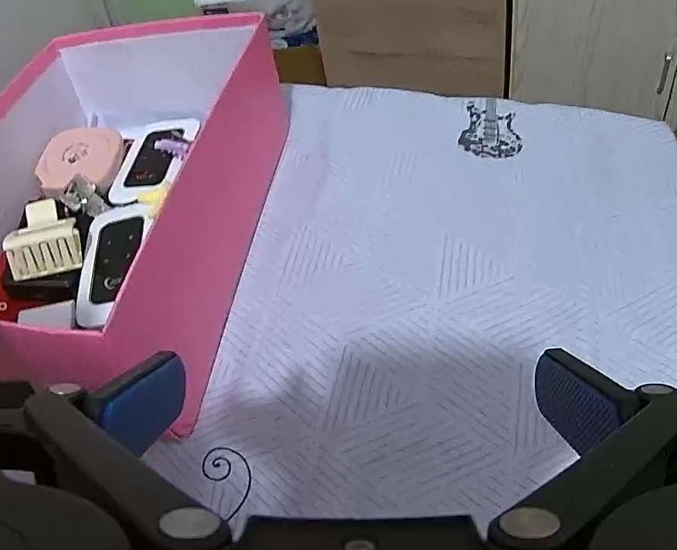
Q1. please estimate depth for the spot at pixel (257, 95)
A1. 39.7 cm

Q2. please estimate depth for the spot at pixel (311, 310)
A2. 36.2 cm

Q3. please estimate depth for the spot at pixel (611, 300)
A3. 33.6 cm

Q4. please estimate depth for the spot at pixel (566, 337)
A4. 32.5 cm

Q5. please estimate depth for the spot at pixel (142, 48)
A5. 43.6 cm

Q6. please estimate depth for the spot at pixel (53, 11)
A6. 152.0 cm

